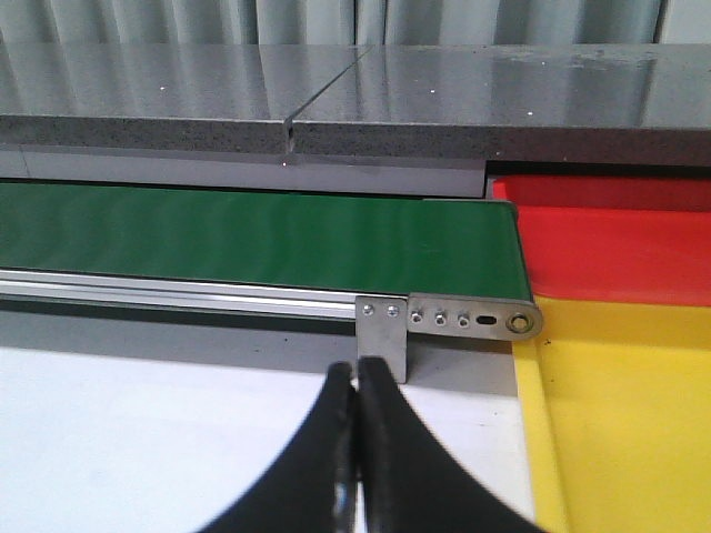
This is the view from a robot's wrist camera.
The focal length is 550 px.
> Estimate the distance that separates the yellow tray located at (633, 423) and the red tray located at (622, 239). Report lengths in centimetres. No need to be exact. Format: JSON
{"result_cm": 26}
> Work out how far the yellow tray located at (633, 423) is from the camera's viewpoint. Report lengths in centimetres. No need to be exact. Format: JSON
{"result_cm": 33}
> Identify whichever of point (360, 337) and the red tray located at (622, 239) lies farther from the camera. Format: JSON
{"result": "red tray located at (622, 239)"}
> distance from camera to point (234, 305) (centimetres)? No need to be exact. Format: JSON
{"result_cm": 36}
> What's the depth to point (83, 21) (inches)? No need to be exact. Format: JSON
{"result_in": 53}
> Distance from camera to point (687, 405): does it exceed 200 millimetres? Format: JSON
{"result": true}
